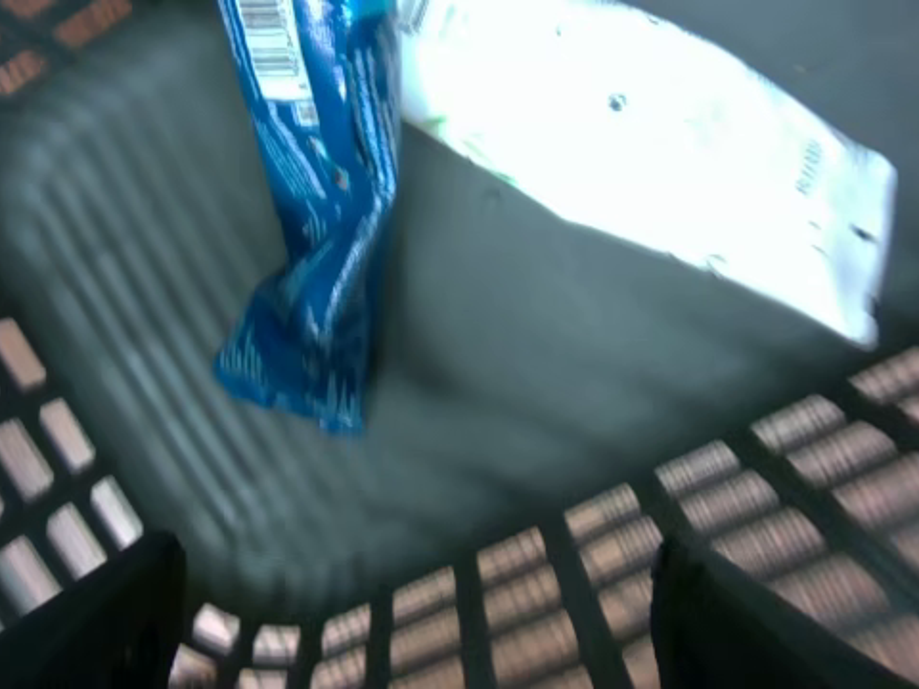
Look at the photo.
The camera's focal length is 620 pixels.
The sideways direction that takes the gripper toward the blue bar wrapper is left.
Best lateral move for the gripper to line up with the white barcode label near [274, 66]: left.
